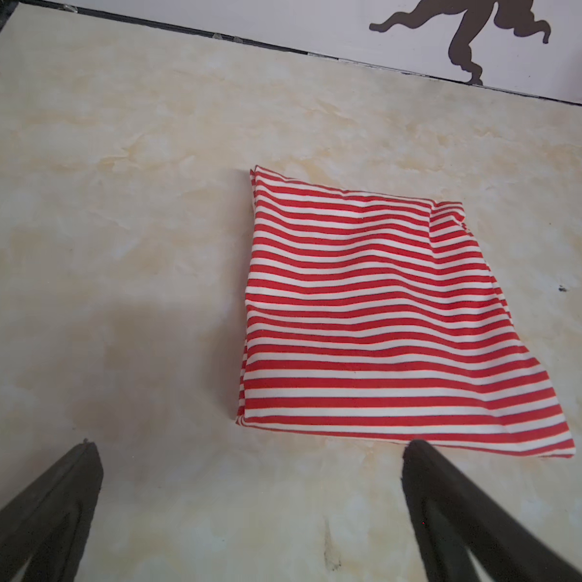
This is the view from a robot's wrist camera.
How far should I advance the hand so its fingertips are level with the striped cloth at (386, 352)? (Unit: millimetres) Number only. 111
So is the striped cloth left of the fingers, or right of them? right
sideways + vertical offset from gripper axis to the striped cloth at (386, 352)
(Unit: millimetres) right: 94, down: 48
